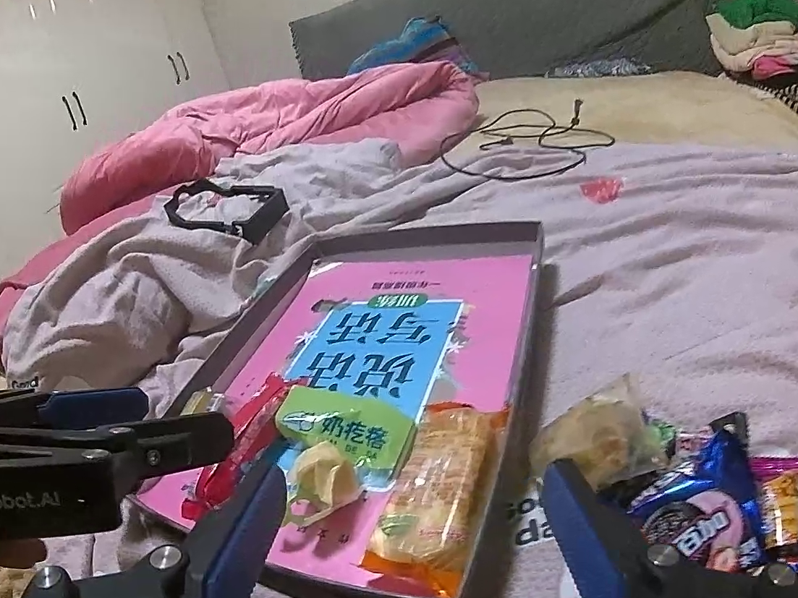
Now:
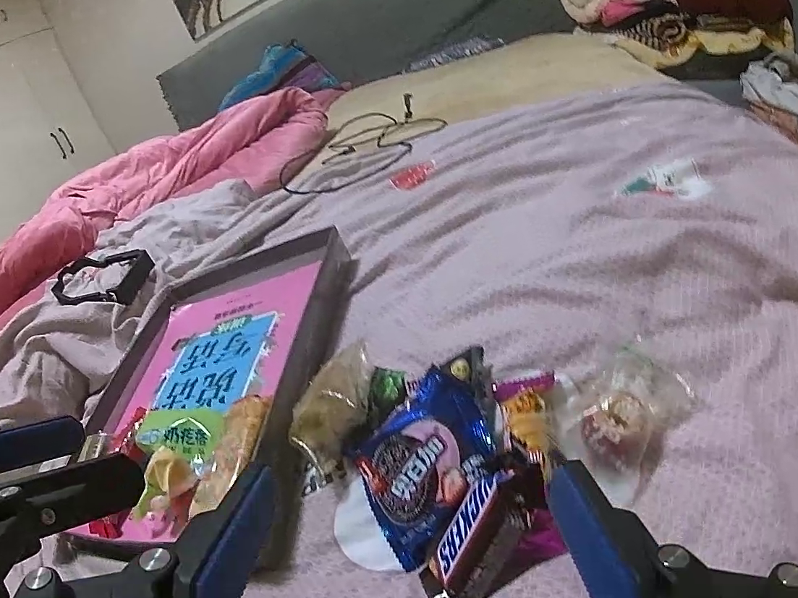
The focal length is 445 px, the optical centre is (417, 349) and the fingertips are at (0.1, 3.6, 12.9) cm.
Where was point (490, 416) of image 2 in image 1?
[758, 494]
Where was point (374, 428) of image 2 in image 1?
[646, 485]
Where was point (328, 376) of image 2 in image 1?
[603, 413]
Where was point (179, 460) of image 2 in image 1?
[345, 463]
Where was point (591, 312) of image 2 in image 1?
out of view
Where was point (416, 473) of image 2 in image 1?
[688, 546]
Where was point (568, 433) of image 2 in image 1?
out of view
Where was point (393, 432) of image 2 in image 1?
[676, 497]
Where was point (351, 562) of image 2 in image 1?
out of view
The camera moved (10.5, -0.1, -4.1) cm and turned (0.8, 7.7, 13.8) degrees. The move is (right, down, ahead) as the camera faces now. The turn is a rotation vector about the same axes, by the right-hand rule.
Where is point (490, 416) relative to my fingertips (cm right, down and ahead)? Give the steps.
Match in image 1: (758, 494)
Lens distortion: too large to triangulate
Depth ≈ 20.1 cm
Right of the camera = (x − centre x) × depth ÷ focal length = (490 − 417) × 20.1 ÷ 445 = 3.3 cm
Down from the camera = (y − centre y) × depth ÷ focal length = (416 − 349) × 20.1 ÷ 445 = 3.0 cm
Offset = (right, down, depth) − fingertips = (3.3, 3.0, 20.1) − (0.1, 3.6, 12.9) = (3.2, -0.6, 7.2) cm
Would the fingertips close on that exact spot? no
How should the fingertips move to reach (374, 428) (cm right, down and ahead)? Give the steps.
Match in image 1: (646, 485)
Lens distortion: too large to triangulate
Depth ≈ 21.5 cm
Right of the camera = (x − centre x) × depth ÷ focal length = (374 − 417) × 21.5 ÷ 445 = -2.1 cm
Down from the camera = (y − centre y) × depth ÷ focal length = (428 − 349) × 21.5 ÷ 445 = 3.8 cm
Offset = (right, down, depth) − fingertips = (-2.1, 3.8, 21.5) − (0.1, 3.6, 12.9) = (-2.2, 0.2, 8.6) cm
Would the fingertips close on that exact spot? no
